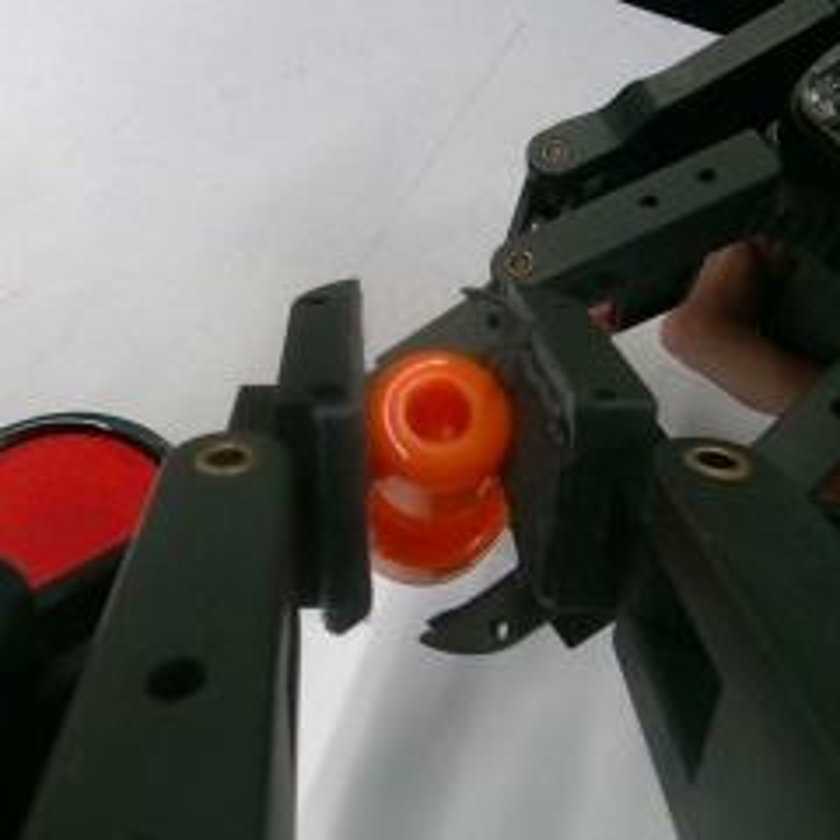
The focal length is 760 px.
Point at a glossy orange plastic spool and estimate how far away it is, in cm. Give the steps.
Pixel: (435, 400)
Endpoints: (439, 355), (439, 579)
Size in pixels = 579 − 355 = 224 px
Physical size ≈ 3.0 cm
Distance from the camera = focal length × physical size / size in pixels = 760 × 3.0 / 224 = 10.2 cm
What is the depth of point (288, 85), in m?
0.314
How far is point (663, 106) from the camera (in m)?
0.132
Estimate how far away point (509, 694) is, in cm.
18.6
